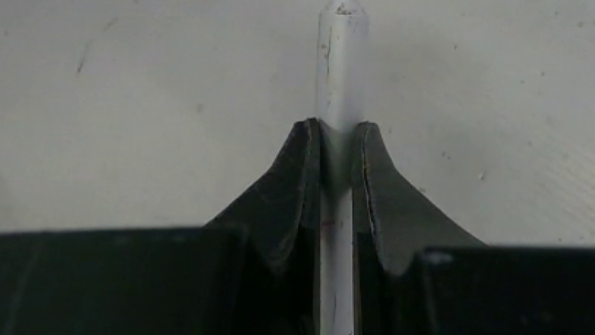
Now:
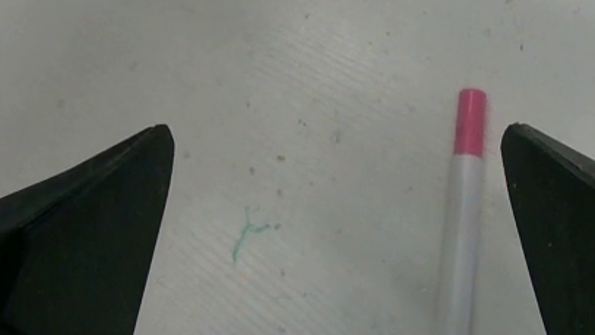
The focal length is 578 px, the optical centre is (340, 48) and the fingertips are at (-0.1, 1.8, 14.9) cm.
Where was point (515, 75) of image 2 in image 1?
out of view
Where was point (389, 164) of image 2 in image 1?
[537, 213]
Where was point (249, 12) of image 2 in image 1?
[395, 37]
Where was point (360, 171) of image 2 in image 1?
[506, 214]
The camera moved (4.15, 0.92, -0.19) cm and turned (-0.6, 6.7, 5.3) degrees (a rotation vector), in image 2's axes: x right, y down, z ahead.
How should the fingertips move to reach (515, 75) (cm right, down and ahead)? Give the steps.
Same point in image 1: out of view, so can't triangulate
Depth ≈ 26.7 cm
Right of the camera = (x - centre x) * depth / focal length = (515 - 340) * 26.7 / 578 = 8.1 cm
Down from the camera = (y - centre y) * depth / focal length = (75 - 48) * 26.7 / 578 = 1.2 cm
Offset = (right, down, depth) - fingertips = (8.1, 1.2, 26.7) - (-0.1, 1.8, 14.9) = (8.2, -0.6, 11.8) cm
Between the fingers? no
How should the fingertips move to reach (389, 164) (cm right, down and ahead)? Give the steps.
Same point in image 1: (537, 213)
Lens distortion: small
Corrected for the turn = (537, 213) rotated by (0.6, -6.7, -5.3) degrees = (477, 186)
Parallax in x = 477 - 389 = 88 px
Pixels from centre = 477 - 340 = 137 px
Depth = (focal length * move right - pixels from centre * move ahead) / parallax = (578 * 4.15 - 137 * (-0.19)) / 88 = (2398.7 - (-26.03)) / 88 = 2424.73 / 88 = 27.6 cm
Right of the camera = (x - centre x) * depth / focal length = (389 - 340) * 27.6 / 578 = 2.3 cm
Down from the camera = (y - centre y) * depth / focal length = (164 - 48) * 27.6 / 578 = 5.5 cm
Offset = (right, down, depth) - fingertips = (2.3, 5.5, 27.6) - (-0.1, 1.8, 14.9) = (2.4, 3.7, 12.7) cm
Between the fingers? no
